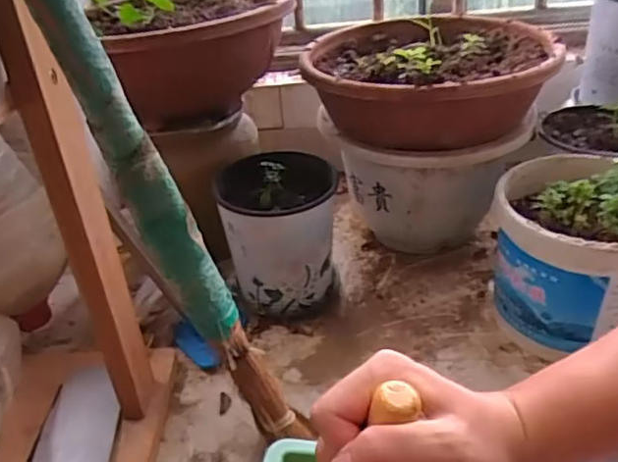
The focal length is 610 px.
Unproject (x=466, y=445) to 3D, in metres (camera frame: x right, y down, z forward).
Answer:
(0.072, 0.099, 0.281)

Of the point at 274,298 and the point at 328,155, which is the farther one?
the point at 328,155

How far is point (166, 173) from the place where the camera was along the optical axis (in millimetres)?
454

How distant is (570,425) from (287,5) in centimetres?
59.3

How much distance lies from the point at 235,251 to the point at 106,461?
297 mm

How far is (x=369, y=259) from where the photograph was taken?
918mm

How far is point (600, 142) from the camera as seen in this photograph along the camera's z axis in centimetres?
81.1

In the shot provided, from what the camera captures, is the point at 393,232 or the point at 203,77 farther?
the point at 393,232

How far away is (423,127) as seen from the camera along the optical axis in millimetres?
735

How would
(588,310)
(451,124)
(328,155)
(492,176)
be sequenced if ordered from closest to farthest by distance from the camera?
1. (588,310)
2. (451,124)
3. (492,176)
4. (328,155)

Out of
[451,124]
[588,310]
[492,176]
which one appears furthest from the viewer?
[492,176]

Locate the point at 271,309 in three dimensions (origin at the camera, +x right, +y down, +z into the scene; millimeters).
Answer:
(-50, 104, 801)

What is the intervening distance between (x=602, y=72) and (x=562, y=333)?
1.321ft

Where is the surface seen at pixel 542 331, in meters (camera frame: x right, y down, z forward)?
(0.268, 0.115, 0.710)

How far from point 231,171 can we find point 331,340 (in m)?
0.26

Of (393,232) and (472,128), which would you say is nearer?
(472,128)

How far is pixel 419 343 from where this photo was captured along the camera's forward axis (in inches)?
30.09

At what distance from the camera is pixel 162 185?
45.3cm

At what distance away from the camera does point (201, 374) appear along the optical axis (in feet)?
2.44

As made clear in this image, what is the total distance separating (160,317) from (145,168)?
385 mm

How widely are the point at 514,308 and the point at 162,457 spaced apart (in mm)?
435

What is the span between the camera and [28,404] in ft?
2.23

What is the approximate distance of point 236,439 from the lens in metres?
0.66
